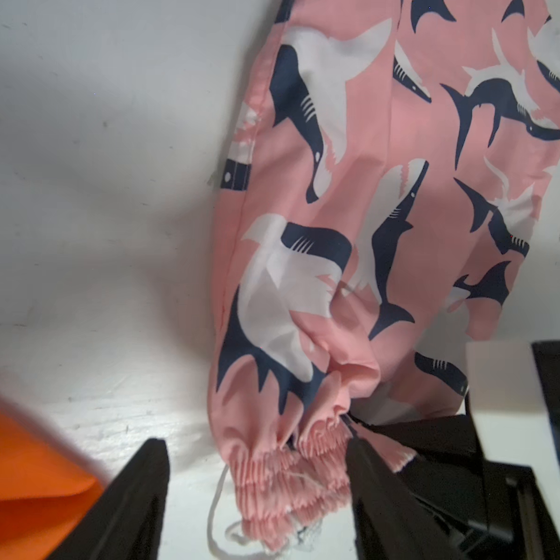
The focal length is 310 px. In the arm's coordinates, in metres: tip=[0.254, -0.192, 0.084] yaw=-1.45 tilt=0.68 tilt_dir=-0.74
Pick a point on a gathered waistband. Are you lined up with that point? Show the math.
Gathered waistband: pixel (283, 465)
Where the gripper would land if lowered vertically: (207, 397)
Gap right in the image ≈ 0.032 m
Gap up in the image ≈ -0.033 m
Image right, in the arm's axes = (cos(yaw), sin(yaw)) = (cos(-1.45), sin(-1.45)) = (0.121, -0.993)
Image up, in the arm's axes = (-sin(yaw), cos(yaw)) = (0.993, 0.121)
Move = gap right · image right + gap up · image up = 0.032 · (0.121, -0.993) + (-0.033) · (0.993, 0.121) = (-0.029, -0.036) m
New position = tip + move = (0.254, -0.192) + (-0.029, -0.036) = (0.225, -0.228) m
Distance to move = √((-0.029)² + (-0.036)²) = 0.046 m
Lined up (within 0.02 m)? 0.046 ≥ 0.02, so no
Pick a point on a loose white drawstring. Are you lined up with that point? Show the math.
Loose white drawstring: pixel (211, 519)
Where the gripper would land if lowered vertically: (207, 397)
Gap right in the image ≈ 0.012 m
Gap up in the image ≈ -0.076 m
Image right, in the arm's axes = (cos(yaw), sin(yaw)) = (cos(-1.45), sin(-1.45)) = (0.121, -0.993)
Image up, in the arm's axes = (-sin(yaw), cos(yaw)) = (0.993, 0.121)
Move = gap right · image right + gap up · image up = 0.012 · (0.121, -0.993) + (-0.076) · (0.993, 0.121) = (-0.074, -0.021) m
New position = tip + move = (0.254, -0.192) + (-0.074, -0.021) = (0.180, -0.213) m
Distance to move = √((-0.074)² + (-0.021)²) = 0.077 m
Lined up (within 0.02 m)? 0.077 ≥ 0.02, so no
